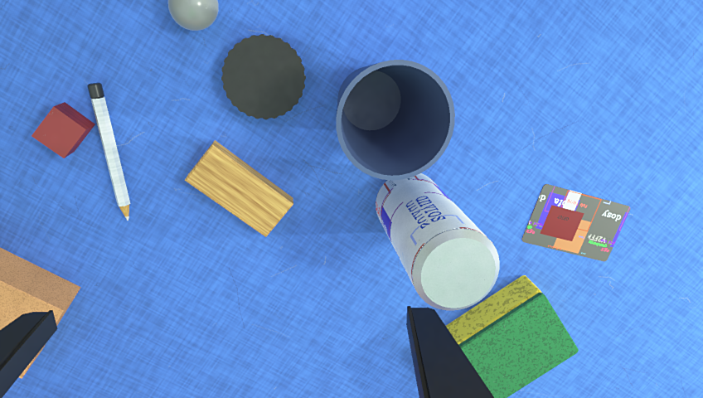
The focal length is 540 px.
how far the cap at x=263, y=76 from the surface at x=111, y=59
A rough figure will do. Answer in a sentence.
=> The distance is about 106 mm.
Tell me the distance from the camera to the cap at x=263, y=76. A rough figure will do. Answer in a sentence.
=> The cap at x=263, y=76 sits about 383 mm away.
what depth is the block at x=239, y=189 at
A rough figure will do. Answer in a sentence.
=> It's 402 mm away.
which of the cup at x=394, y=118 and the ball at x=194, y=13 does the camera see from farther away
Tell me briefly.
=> The cup.
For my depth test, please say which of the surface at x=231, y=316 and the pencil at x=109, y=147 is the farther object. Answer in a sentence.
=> The surface at x=231, y=316 is deeper.
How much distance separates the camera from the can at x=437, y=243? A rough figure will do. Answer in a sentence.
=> That's 309 mm.
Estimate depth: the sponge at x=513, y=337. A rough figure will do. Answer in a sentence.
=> The camera is 451 mm from the sponge at x=513, y=337.
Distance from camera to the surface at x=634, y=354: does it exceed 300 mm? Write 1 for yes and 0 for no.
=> 1
